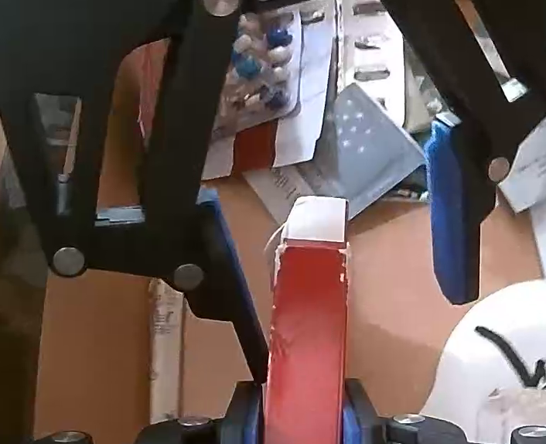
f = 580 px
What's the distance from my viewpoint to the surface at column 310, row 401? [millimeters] 109 millimeters
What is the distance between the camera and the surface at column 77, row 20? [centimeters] 8.5 centimeters
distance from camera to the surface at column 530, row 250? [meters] 0.289 meters
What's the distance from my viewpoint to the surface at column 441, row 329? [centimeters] 27.9 centimeters
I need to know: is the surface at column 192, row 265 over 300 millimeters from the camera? no
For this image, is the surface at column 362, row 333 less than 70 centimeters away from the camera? yes
